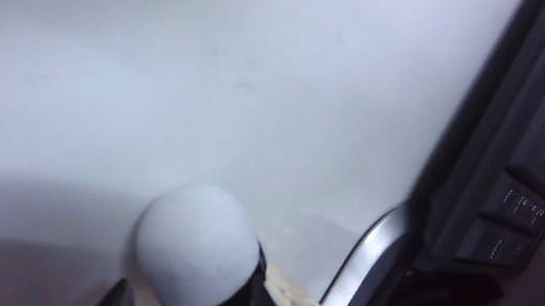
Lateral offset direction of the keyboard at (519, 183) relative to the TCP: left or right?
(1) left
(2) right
(2)
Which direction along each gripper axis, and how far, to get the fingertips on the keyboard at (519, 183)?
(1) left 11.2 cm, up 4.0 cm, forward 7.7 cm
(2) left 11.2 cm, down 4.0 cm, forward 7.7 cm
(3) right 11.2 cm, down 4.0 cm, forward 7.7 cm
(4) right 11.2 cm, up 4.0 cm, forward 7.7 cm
(3)
